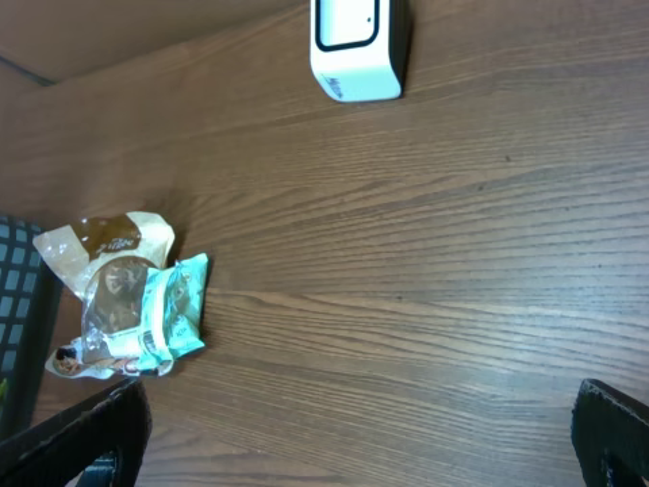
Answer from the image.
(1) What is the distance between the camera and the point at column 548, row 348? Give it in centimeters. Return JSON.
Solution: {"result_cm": 33.3}
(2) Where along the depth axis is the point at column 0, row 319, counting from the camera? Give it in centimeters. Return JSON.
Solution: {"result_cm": 61.7}
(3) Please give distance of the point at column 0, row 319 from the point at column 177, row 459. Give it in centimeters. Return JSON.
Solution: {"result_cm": 32.0}
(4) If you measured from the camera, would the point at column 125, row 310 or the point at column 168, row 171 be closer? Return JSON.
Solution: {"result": "point at column 125, row 310"}
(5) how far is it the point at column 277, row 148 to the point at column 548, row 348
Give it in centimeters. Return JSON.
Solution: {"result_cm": 36.2}
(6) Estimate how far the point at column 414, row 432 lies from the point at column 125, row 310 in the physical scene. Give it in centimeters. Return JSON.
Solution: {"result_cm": 35.9}
